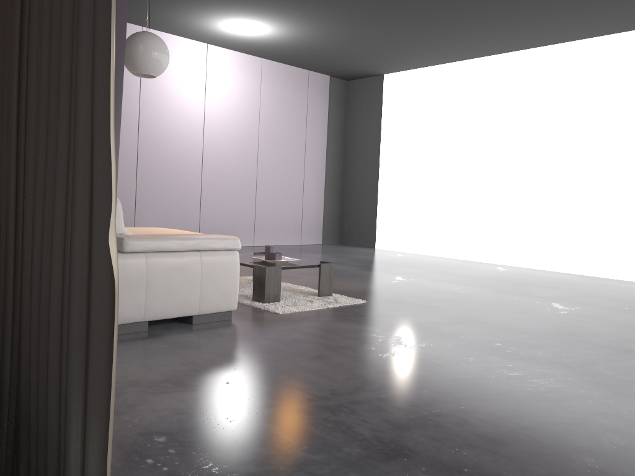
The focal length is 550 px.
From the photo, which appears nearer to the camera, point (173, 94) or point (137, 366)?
point (137, 366)

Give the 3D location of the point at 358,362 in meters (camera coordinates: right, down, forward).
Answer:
(0.20, 0.75, 2.70)

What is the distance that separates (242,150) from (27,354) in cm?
737

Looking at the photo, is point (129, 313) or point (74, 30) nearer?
point (74, 30)

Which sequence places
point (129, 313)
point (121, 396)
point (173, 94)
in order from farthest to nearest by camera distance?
point (173, 94)
point (129, 313)
point (121, 396)

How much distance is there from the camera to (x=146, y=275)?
306 cm

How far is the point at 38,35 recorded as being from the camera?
127 centimetres

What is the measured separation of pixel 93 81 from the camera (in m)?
0.96

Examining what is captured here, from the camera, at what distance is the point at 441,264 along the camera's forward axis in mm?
7357

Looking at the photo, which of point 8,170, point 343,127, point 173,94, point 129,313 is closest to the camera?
point 8,170

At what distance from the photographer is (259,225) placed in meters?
8.85

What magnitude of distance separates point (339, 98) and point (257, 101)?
187cm

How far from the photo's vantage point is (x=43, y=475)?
120 centimetres

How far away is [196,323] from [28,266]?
2.10 metres

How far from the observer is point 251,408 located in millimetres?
2046

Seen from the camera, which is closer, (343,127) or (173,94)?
(173,94)

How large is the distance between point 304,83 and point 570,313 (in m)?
6.28

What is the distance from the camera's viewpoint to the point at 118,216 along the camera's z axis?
3.21 meters

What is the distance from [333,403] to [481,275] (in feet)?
15.3

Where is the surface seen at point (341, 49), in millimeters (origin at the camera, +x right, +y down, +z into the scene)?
(348, -2354, 7997)

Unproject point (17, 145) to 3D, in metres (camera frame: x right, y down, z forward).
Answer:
(-0.78, -0.17, 1.43)

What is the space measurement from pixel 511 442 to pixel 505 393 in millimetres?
510

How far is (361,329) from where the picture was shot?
3407 mm
